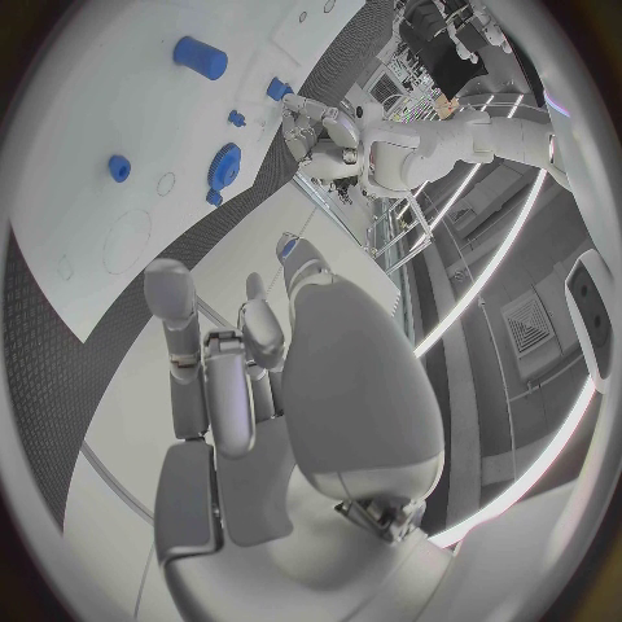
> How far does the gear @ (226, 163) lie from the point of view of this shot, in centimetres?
19.5cm
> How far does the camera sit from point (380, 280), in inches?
43.5in
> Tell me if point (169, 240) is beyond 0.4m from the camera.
no
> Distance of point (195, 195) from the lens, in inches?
7.7in
